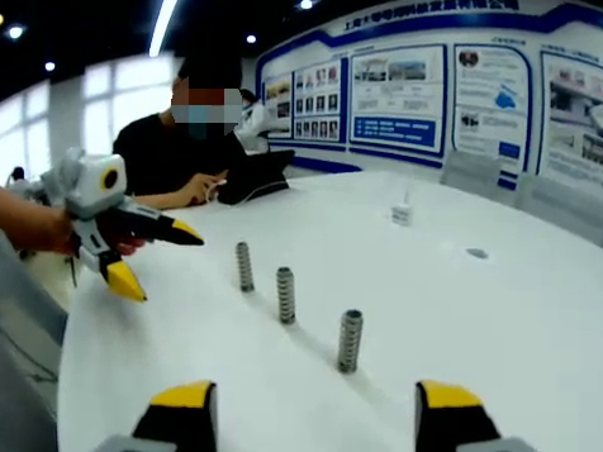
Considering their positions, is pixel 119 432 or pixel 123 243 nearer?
pixel 119 432

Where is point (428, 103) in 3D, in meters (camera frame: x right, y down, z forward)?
(1.077, -1.113, 1.967)

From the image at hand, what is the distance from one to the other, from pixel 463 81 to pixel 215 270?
2279 mm

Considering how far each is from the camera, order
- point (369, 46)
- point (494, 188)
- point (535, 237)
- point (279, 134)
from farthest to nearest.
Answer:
point (279, 134) > point (369, 46) > point (494, 188) > point (535, 237)

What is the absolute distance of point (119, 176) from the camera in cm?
25.4

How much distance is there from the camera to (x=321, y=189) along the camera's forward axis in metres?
0.786

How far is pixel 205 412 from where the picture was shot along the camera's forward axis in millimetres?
70

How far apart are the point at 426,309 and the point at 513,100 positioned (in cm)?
204.6

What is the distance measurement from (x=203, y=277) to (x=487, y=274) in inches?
15.79

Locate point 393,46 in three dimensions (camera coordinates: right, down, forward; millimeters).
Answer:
(844, -1800, 2065)

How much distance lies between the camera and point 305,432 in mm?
135

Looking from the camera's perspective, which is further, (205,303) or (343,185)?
(343,185)

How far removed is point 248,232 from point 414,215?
364 millimetres

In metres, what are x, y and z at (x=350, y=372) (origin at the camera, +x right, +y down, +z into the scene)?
(0.037, 0.114, 0.183)

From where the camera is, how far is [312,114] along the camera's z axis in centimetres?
333.9

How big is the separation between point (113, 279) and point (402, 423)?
0.874 feet

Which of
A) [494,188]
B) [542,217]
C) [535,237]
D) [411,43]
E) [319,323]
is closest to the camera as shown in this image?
[319,323]

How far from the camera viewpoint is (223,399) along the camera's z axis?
159mm

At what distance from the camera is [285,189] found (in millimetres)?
799

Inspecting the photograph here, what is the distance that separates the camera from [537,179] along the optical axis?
67.2 cm

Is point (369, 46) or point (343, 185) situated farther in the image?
point (369, 46)

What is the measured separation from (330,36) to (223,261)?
134.57 inches

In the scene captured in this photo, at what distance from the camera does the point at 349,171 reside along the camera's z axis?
3.037 metres
